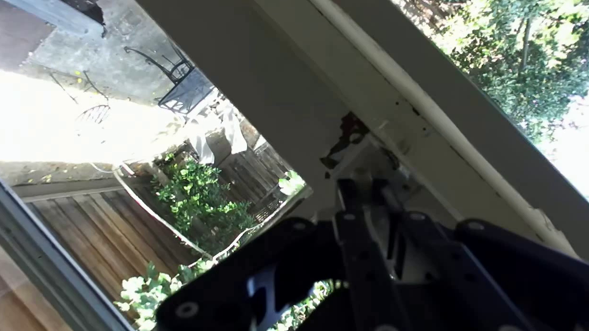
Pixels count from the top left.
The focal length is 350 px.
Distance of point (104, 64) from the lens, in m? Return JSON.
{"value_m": 3.31}
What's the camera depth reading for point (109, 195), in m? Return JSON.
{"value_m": 4.67}
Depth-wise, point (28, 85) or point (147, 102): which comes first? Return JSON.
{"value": "point (28, 85)"}
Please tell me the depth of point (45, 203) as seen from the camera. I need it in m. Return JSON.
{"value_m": 3.81}
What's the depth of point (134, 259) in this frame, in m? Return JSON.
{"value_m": 4.24}
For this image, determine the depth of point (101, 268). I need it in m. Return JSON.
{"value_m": 3.79}
